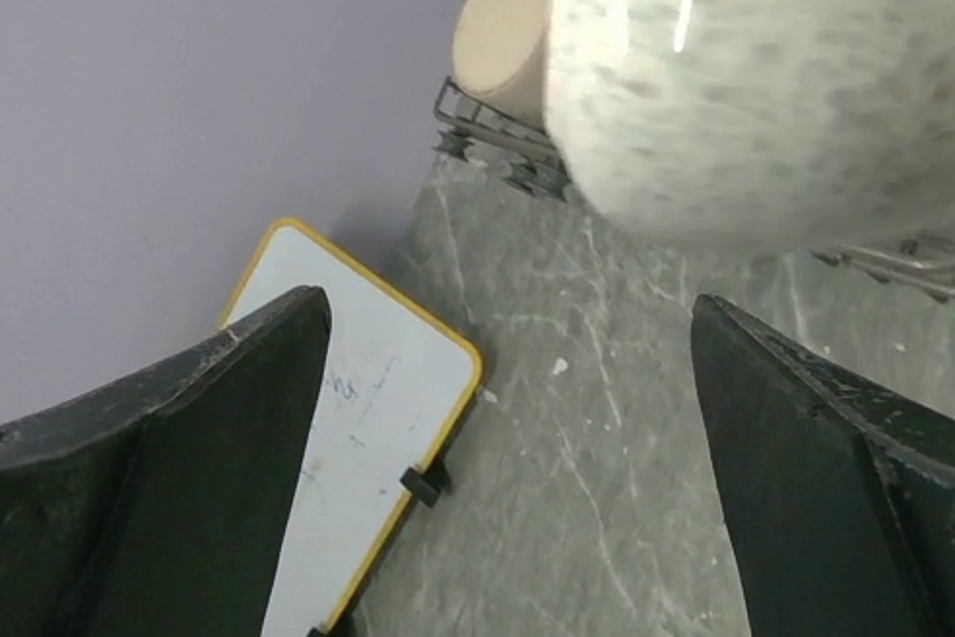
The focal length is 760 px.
Measured from the fingertips, the cream mug seen at (792, 67) is 3 inches away.
The forward distance from the fingertips along the approach axis to the whiteboard seen at (404, 373) is 8 inches.
The arm's lateral step to align the jaws with the whiteboard seen at (404, 373) is 3 inches to the left.
